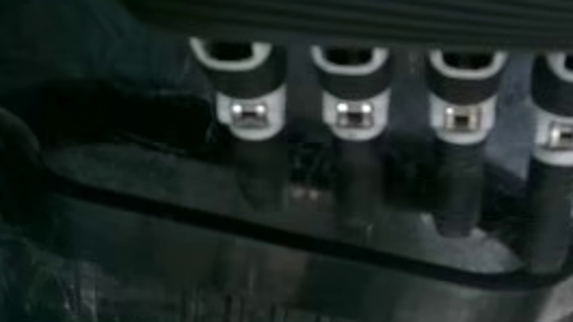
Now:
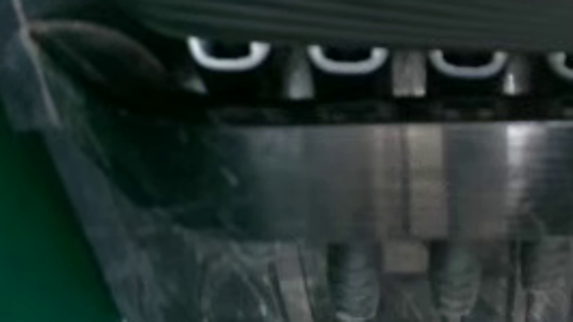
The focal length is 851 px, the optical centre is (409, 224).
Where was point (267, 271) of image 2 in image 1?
[73, 280]
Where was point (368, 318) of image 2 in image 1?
out of view
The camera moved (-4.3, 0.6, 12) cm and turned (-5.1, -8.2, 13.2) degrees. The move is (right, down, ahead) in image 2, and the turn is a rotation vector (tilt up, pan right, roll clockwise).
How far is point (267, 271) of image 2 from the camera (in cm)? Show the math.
Match in image 1: (73, 280)
Lens distortion: too large to triangulate
Estimated depth ≈ 20.3 cm
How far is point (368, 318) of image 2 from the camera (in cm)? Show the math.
Match in image 1: out of view, so can't triangulate
Estimated depth ≈ 21.8 cm
